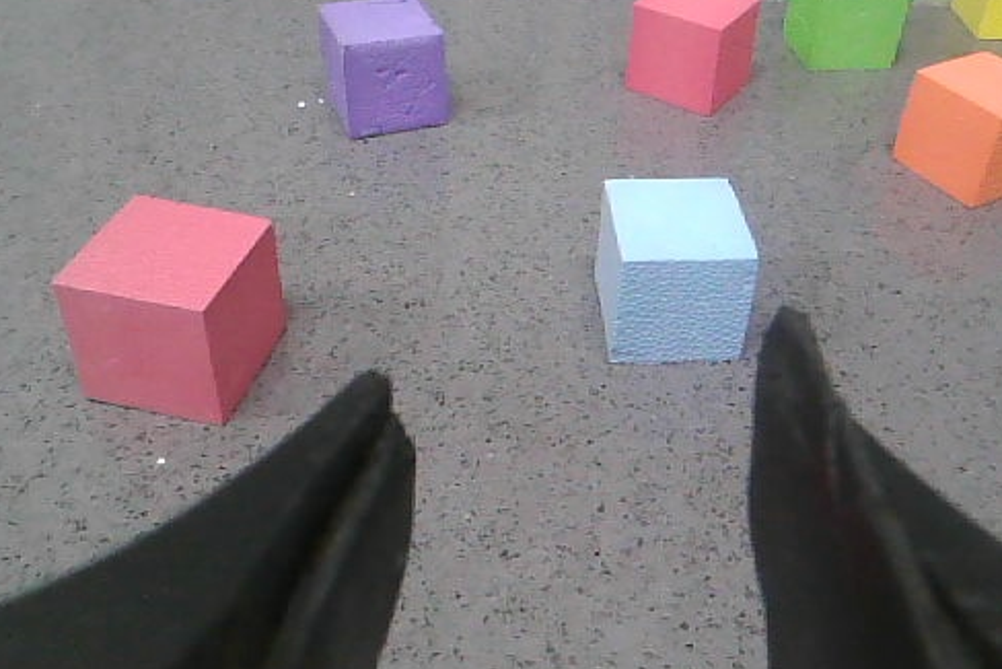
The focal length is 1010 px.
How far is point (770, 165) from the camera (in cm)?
58.6
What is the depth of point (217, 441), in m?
0.39
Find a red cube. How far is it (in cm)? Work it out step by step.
Position in the image: (173, 305)
Edges: (53, 283), (283, 329)
Apparent size = sqrt((283 - 53)^2 + (329 - 283)^2) = 235 px
True size: about 9.3 cm
Distance from the camera = focal length * true size / apparent size = 1010 * 9.3 / 235 = 40.0 cm
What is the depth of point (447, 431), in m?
0.41
